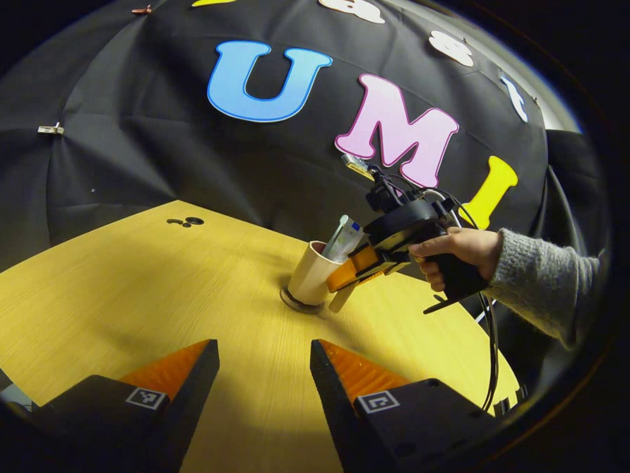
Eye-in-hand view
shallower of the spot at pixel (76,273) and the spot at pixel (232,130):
The spot at pixel (76,273).
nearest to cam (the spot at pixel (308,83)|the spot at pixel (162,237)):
The spot at pixel (162,237).
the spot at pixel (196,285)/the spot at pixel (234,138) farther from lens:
The spot at pixel (234,138).
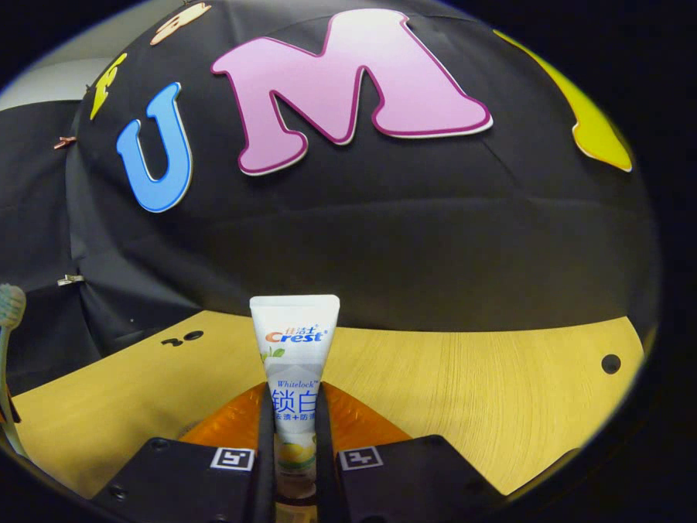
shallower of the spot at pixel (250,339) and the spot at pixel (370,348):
The spot at pixel (370,348).
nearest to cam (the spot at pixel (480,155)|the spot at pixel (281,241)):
The spot at pixel (480,155).
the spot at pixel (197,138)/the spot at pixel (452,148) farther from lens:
The spot at pixel (197,138).
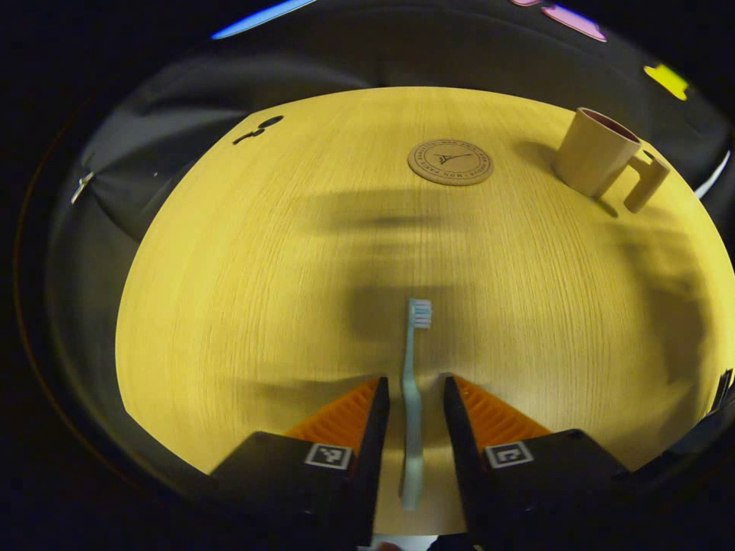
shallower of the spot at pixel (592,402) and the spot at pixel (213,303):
The spot at pixel (592,402).
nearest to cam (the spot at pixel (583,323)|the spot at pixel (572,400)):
The spot at pixel (572,400).
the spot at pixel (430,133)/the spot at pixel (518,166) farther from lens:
The spot at pixel (430,133).
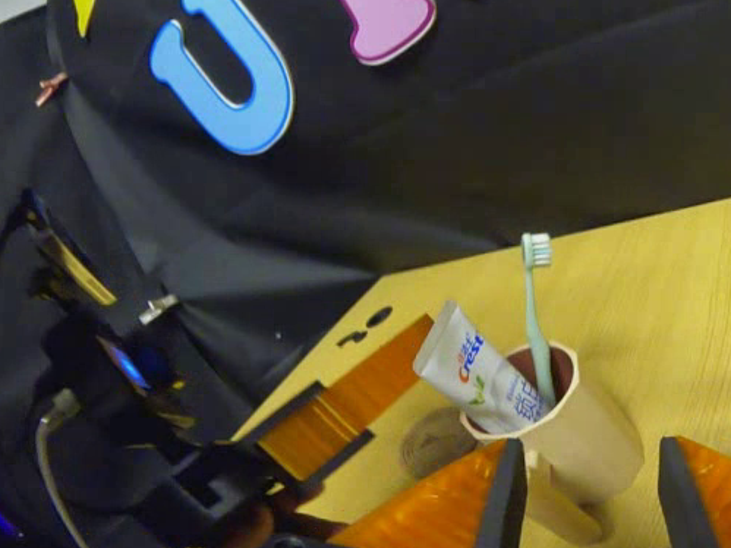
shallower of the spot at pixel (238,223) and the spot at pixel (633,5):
The spot at pixel (633,5).
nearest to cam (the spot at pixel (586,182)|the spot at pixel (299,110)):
The spot at pixel (586,182).
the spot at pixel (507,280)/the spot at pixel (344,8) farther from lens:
The spot at pixel (507,280).
